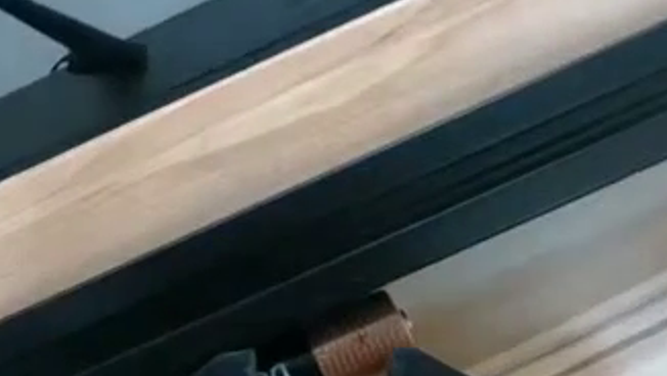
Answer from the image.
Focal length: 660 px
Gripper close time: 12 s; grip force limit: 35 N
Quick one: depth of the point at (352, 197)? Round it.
10 cm
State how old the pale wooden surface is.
I can't tell how old the wooden surface is from the photo.
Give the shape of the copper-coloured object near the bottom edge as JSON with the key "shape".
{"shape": "cylinder"}
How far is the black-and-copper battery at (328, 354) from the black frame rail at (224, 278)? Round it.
2 cm
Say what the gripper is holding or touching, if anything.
The gripper seems to have a black and copper-coloured cylinder, which looks like a battery, between its fingers.
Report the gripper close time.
The gripper close time is 12 s.
